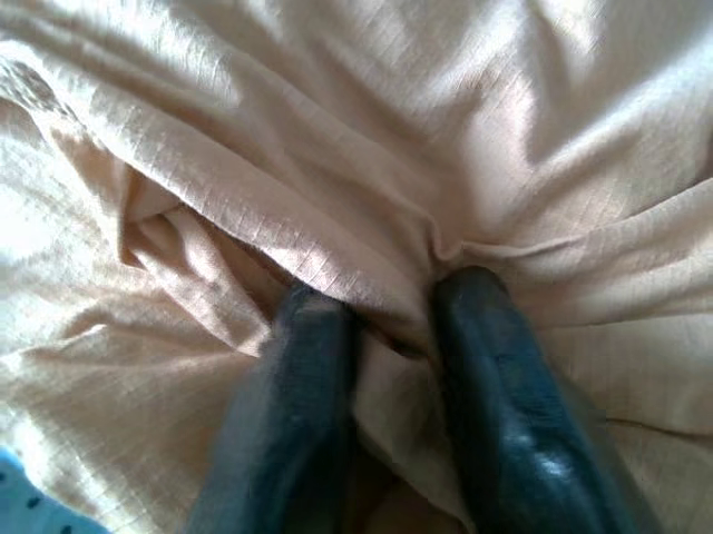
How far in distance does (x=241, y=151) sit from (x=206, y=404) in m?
0.046

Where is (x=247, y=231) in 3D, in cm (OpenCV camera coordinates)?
(-1.8, -0.5, 7.3)

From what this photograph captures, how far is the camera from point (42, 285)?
0.092 metres

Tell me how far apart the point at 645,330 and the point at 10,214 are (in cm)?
13.2

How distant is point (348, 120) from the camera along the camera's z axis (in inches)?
3.42

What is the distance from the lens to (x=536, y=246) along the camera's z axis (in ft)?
0.291

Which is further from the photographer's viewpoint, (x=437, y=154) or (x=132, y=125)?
(x=437, y=154)

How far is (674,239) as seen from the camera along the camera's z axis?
83 millimetres

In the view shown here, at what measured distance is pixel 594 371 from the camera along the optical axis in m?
0.085

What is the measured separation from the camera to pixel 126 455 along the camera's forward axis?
70 mm

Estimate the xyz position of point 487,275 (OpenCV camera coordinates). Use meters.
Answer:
(0.026, 0.003, 0.088)

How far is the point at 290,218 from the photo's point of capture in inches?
2.96

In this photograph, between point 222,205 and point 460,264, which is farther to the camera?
point 460,264

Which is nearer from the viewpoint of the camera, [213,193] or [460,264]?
[213,193]

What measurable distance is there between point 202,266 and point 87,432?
0.107ft

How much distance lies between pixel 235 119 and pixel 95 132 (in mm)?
22

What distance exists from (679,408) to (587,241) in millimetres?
33

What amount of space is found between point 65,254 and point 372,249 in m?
0.063

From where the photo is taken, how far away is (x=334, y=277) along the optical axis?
0.076 meters

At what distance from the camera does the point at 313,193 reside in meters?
0.084

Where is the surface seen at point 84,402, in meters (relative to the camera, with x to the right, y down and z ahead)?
(-0.046, 0.024, 0.075)
